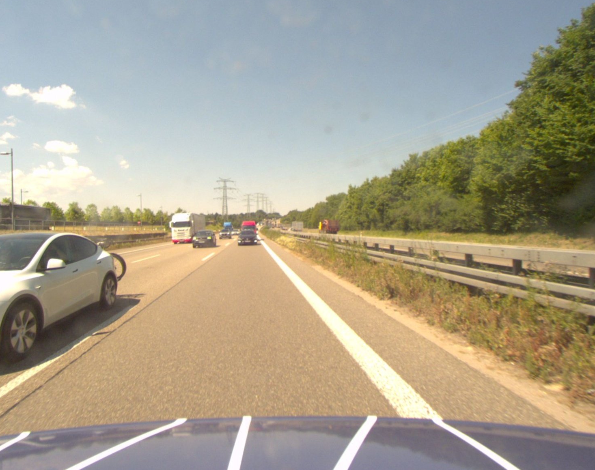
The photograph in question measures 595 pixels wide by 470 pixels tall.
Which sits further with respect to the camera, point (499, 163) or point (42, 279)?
point (499, 163)

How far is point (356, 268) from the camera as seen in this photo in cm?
1159

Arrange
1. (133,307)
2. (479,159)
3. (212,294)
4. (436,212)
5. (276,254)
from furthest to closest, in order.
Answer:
(436,212)
(479,159)
(276,254)
(212,294)
(133,307)

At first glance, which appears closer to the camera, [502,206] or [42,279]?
[42,279]

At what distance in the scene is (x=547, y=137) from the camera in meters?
30.7

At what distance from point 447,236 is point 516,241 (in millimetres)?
13527

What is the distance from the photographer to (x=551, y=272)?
558cm

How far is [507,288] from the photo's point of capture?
6.10 m

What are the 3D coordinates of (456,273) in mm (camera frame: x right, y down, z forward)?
(3253, 810, 8369)

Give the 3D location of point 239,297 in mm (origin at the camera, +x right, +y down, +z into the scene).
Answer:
(-1477, 1527, 8812)

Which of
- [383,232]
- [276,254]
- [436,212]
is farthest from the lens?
[383,232]

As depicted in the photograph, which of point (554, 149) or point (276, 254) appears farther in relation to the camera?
point (554, 149)

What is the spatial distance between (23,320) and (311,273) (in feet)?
32.5

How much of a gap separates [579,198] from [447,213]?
66.7ft

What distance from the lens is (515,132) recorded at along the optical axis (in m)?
41.2

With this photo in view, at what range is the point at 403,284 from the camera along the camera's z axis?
7797 millimetres

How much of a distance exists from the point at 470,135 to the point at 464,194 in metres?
8.11

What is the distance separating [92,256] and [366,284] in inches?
255

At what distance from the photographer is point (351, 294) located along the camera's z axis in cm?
952

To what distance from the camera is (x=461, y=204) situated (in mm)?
50442

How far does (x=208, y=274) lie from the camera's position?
43.9 ft

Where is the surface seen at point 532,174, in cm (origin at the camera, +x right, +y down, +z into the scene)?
(2011, -533, 3566)

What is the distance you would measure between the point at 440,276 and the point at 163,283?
25.6 feet
